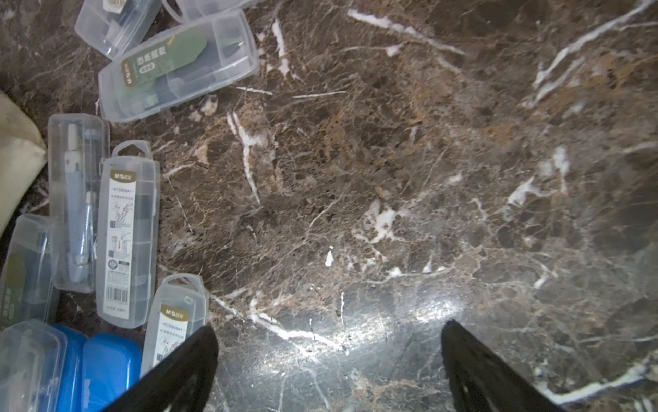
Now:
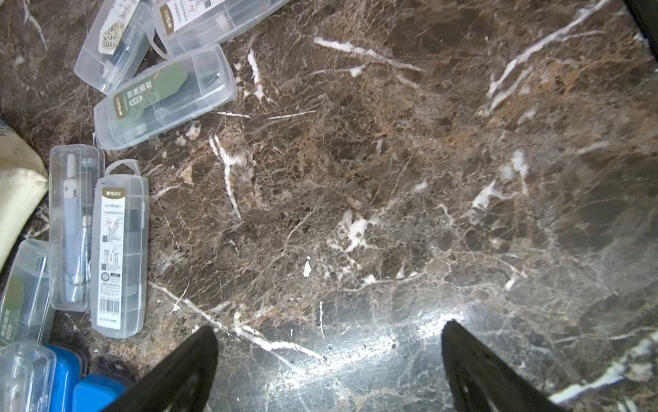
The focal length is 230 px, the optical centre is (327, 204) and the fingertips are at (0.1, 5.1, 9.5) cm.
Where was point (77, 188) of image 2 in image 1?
[80, 162]
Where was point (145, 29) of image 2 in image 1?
out of view
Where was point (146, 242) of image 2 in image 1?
[156, 225]
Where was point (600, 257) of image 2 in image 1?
[634, 260]
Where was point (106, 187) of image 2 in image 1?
[115, 169]
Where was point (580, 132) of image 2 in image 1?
[628, 130]
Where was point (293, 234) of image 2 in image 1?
[316, 222]
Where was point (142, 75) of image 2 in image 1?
[154, 40]
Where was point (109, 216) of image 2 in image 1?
[118, 201]
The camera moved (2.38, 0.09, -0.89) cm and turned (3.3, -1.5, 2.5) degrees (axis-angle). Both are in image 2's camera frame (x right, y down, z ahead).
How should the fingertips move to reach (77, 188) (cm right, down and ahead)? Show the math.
Match in image 1: (80, 162)
Lens distortion: small
With the camera's turn undone = (80, 162) rotated by (-3.3, 1.5, -2.5) degrees = (93, 187)
Parallax in x = 93 − 77 = 16 px
Pixels from centre = 93 − 327 = -234 px
Depth = (focal length × move right − pixels from centre × move ahead) ÷ parallax = (230 × 2.38 − (-234) × (-0.89)) ÷ 16 = (547.4 − 208.26) ÷ 16 = 339.14 ÷ 16 = 21.2 cm
Right of the camera = (x − centre x) × depth ÷ focal length = (77 − 327) × 21.2 ÷ 230 = -23.0 cm
Down from the camera = (y − centre y) × depth ÷ focal length = (188 − 204) × 21.2 ÷ 230 = -1.5 cm
Offset = (right, down, depth) − fingertips = (-23.0, -1.5, 21.2) − (0.1, 5.1, 9.5) = (-23.1, -6.6, 11.7) cm
Between the fingers? no
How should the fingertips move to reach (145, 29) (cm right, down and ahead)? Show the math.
Match in image 1: out of view, so can't triangulate
Depth ≈ 19.4 cm
Right of the camera ≈ -15.4 cm
Down from the camera ≈ -13.8 cm
Offset = (right, down, depth) − fingertips = (-15.4, -13.8, 19.4) − (0.1, 5.1, 9.5) = (-15.5, -18.9, 9.9) cm
Between the fingers? no
